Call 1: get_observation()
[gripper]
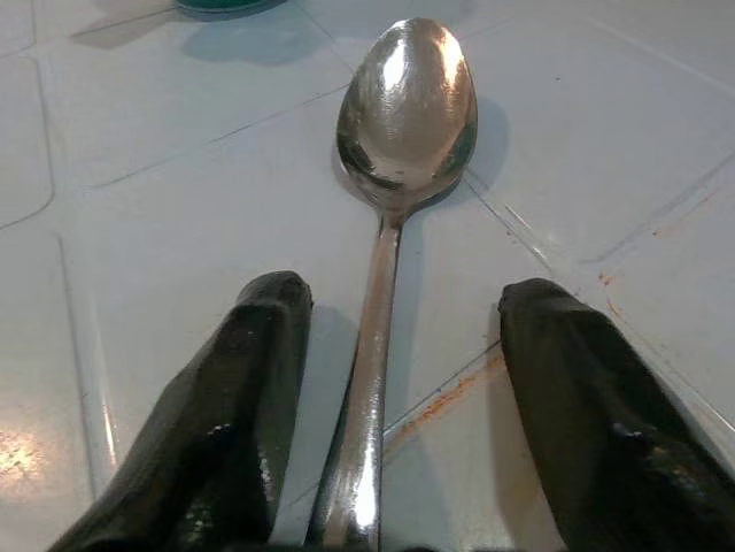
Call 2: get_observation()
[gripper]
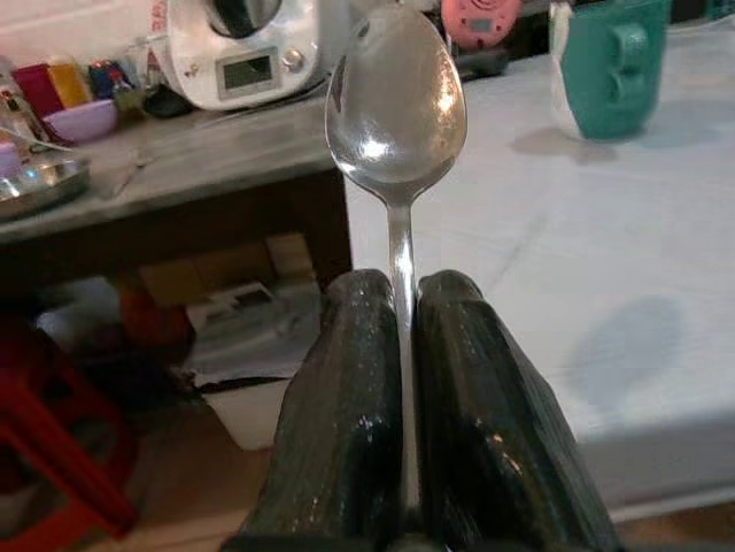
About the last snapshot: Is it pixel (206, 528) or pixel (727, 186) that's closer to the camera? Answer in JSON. {"value": "pixel (727, 186)"}
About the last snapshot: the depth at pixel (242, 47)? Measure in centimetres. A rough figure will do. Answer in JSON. {"value_cm": 86}
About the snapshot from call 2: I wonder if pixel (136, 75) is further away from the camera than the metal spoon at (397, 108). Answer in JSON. {"value": true}
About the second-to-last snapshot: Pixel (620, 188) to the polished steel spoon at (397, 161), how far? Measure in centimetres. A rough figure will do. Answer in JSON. {"value_cm": 7}
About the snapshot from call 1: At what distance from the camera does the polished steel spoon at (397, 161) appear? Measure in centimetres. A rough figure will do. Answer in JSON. {"value_cm": 12}
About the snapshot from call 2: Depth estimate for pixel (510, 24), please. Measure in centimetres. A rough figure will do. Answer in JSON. {"value_cm": 74}
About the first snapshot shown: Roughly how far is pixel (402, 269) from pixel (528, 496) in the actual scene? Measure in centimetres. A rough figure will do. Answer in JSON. {"value_cm": 6}
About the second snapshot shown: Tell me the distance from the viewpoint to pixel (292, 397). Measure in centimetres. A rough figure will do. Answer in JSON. {"value_cm": 7}
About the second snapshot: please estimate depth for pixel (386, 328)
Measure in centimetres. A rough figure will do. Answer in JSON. {"value_cm": 8}
